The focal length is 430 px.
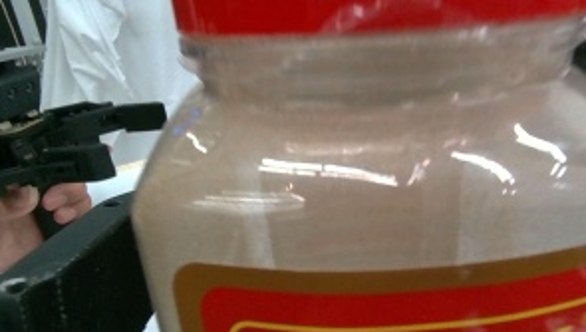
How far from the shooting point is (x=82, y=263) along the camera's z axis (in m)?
0.07

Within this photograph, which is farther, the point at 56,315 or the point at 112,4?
the point at 112,4

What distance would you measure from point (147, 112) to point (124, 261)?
0.33 metres

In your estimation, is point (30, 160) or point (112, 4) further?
point (112, 4)

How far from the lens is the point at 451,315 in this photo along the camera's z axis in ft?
0.14

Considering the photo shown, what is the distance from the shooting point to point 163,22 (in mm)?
1742

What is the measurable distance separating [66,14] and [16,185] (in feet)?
4.75

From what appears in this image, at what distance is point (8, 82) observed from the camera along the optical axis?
1.074 feet

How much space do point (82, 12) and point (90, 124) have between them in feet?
4.55

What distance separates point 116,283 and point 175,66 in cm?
182.6

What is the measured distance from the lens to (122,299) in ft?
0.25

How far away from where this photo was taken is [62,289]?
64 millimetres

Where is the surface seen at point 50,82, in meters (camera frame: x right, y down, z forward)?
(-0.809, -0.280, 1.553)

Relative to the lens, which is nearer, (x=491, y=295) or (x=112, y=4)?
(x=491, y=295)

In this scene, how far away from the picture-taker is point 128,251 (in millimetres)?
78

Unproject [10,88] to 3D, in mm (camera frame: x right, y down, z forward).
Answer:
(-198, -55, 330)

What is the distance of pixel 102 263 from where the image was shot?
7.2 cm
